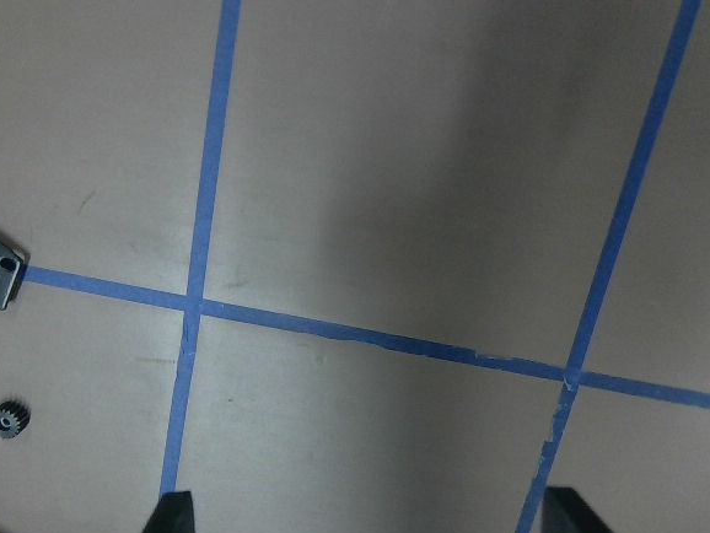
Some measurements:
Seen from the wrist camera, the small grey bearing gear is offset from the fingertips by twenty-one centimetres to the left.
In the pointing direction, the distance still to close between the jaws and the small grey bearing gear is twenty centimetres.
